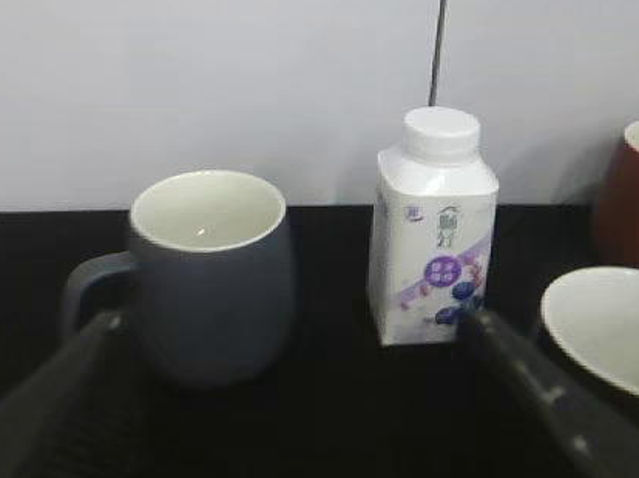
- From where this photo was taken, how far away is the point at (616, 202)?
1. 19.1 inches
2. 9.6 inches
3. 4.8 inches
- 1
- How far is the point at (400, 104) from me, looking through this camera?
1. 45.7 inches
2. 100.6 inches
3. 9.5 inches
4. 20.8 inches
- 4
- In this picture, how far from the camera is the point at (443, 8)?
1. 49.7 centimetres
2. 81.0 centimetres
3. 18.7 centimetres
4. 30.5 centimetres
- 1
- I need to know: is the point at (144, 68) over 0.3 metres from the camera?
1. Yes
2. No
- 1
